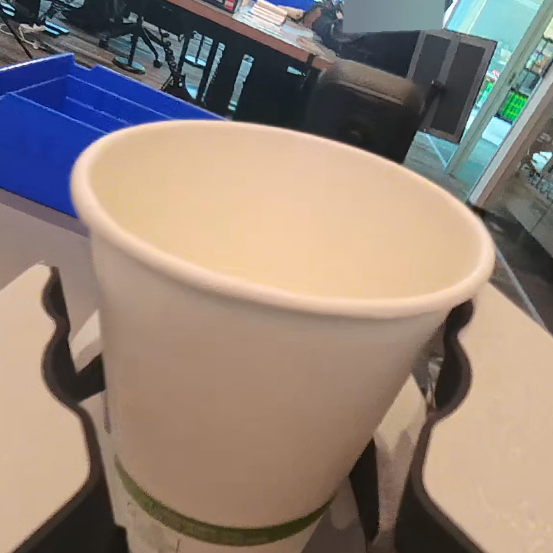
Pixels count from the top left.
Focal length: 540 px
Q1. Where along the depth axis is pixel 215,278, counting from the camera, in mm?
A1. About 88 millimeters.

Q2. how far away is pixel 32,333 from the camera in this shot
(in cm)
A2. About 9.6 centimeters.

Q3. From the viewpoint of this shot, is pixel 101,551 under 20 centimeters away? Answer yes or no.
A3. Yes.

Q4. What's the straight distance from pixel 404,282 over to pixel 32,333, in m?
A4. About 0.087 meters.

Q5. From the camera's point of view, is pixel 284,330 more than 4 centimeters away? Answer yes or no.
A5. Yes.

